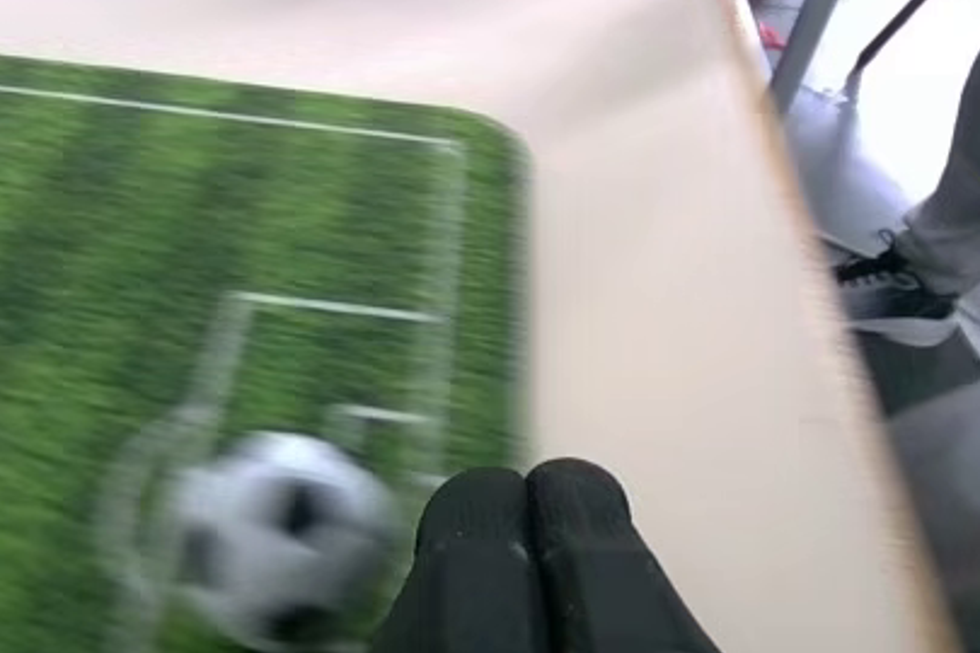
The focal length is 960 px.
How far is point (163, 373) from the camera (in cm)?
13.7
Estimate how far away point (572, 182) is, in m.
0.177
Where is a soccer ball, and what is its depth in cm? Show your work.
Pixel: (286, 523)
Endpoints: (208, 619), (338, 448)
Apparent span = √((338 − 208)² + (619 − 448)²) = 215 px
True span ≈ 2.4 cm
Depth = focal length × true span / apparent span = 960 × 2.4 / 215 = 10.7 cm
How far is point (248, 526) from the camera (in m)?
0.103
